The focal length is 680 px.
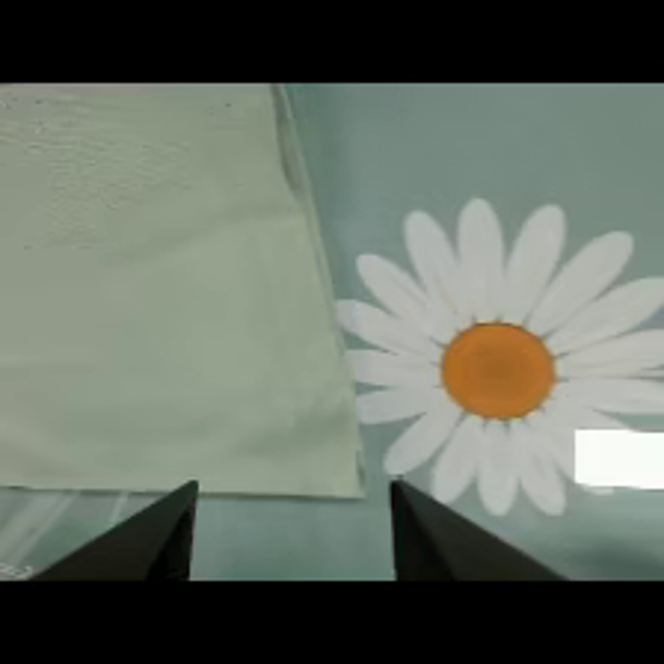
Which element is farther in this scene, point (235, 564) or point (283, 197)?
point (235, 564)

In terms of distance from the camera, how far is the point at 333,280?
235 mm

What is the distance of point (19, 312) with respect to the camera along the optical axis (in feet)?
0.917

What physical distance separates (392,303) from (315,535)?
4.43 inches

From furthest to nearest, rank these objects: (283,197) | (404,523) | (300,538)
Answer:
(300,538) > (283,197) > (404,523)

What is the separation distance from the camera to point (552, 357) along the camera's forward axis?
0.226 metres

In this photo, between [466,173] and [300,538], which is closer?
[466,173]

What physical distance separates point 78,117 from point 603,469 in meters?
0.221

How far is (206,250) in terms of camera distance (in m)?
0.243

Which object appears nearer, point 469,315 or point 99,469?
point 469,315

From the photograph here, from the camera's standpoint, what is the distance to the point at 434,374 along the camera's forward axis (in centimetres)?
24.1

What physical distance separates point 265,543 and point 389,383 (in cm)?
10.2

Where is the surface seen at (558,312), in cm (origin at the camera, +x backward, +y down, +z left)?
(-21.9, -1.8, -8.7)

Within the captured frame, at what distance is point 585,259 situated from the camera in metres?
0.210

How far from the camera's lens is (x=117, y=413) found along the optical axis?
28.9cm

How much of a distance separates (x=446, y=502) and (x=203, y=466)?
0.333ft

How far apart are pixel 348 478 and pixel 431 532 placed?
114 millimetres

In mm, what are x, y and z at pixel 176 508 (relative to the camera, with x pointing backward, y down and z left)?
(-170, 35, 28)

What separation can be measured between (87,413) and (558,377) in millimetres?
189

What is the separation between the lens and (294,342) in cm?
25.0

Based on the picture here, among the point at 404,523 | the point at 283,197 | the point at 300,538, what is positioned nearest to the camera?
the point at 404,523

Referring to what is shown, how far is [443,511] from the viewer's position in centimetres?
17.0

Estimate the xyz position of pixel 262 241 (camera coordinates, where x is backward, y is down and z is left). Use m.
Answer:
(-0.236, -0.045, 0.009)
